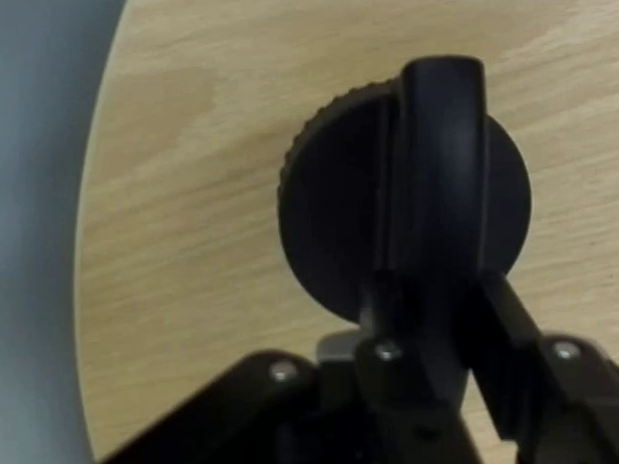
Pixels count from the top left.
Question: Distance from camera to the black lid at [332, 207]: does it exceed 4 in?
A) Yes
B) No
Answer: A)

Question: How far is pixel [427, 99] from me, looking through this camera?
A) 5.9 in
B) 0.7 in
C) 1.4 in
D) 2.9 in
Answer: A)

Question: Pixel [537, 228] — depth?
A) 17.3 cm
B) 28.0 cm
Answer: B)

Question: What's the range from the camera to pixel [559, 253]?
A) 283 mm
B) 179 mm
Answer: A)

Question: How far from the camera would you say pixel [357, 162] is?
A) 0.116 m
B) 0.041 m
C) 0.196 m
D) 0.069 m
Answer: C)

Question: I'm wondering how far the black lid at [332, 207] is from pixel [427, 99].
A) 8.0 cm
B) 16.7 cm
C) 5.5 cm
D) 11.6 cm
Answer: C)

